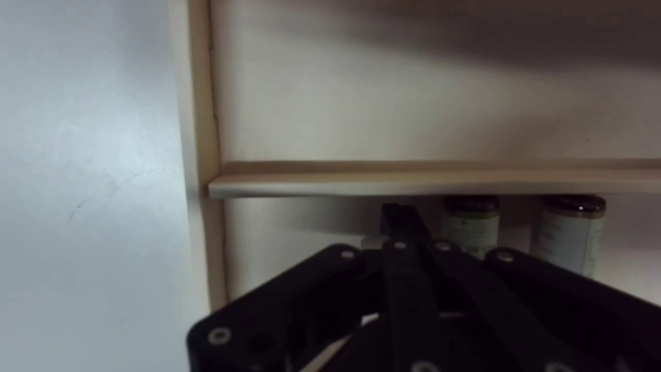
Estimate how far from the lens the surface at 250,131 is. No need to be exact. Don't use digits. seventeen centimetres
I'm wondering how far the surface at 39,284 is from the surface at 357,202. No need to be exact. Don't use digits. sixteen centimetres
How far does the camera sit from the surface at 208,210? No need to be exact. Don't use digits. sixteen centimetres
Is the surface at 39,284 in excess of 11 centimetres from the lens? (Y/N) Y
